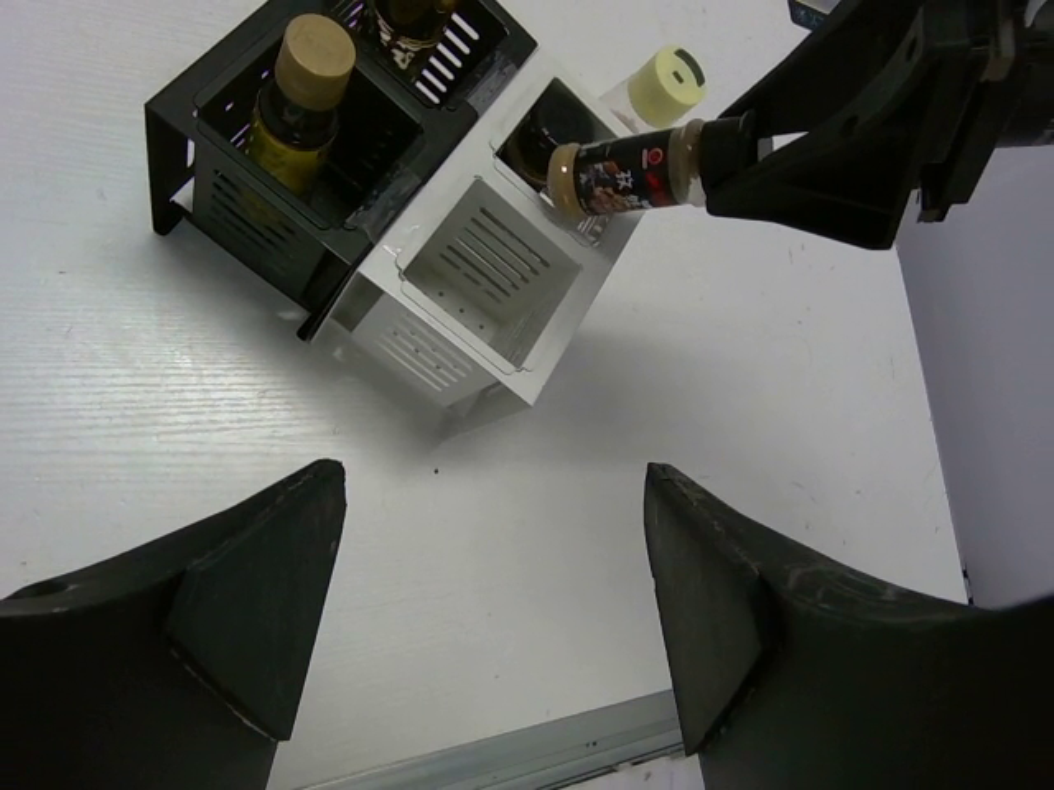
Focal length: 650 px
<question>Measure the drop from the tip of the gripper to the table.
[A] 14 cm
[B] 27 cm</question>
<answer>[B]</answer>
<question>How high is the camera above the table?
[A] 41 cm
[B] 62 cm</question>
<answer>[A]</answer>
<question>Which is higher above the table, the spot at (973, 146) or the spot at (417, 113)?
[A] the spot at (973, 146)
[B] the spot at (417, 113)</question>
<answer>[A]</answer>
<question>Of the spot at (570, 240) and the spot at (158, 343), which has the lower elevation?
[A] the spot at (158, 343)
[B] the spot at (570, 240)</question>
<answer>[A]</answer>
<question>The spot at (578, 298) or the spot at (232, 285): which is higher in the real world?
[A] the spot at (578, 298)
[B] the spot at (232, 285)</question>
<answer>[A]</answer>
